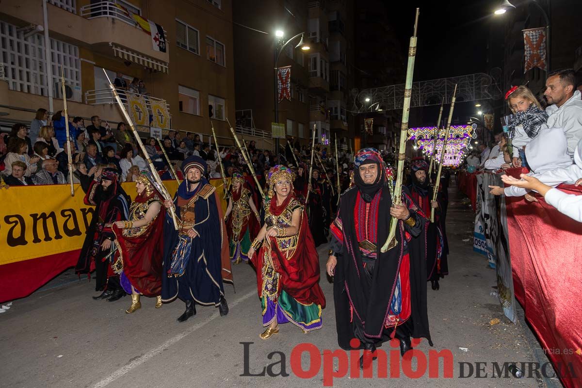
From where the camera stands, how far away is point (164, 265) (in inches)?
188

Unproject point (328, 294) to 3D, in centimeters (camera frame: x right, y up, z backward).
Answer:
(58, -158, -564)

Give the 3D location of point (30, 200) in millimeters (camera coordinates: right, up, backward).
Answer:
(-4187, -98, -5781)

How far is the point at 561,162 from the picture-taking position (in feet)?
9.71

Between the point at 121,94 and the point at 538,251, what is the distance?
45.1 feet

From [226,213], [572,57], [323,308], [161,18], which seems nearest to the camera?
[323,308]

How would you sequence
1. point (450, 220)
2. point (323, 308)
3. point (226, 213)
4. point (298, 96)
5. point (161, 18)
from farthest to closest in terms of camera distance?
point (298, 96)
point (161, 18)
point (450, 220)
point (226, 213)
point (323, 308)

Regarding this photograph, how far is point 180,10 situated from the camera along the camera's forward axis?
55.9 feet

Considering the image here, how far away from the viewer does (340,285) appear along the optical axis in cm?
368

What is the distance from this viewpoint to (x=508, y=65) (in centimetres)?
4128

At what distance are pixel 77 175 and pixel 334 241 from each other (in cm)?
529

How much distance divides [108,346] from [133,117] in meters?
10.7

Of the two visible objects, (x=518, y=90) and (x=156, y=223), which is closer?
(x=518, y=90)

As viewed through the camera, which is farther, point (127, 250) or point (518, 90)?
point (127, 250)

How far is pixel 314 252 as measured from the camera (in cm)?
443

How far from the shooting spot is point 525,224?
3.45m

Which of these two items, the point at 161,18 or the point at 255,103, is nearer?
the point at 161,18

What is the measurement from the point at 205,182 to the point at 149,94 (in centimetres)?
1123

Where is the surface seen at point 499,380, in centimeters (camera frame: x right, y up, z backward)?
(184, -166, -318)

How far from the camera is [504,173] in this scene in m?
4.80

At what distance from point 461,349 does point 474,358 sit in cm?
18

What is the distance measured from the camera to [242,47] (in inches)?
1027

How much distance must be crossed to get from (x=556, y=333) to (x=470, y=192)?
56.4ft
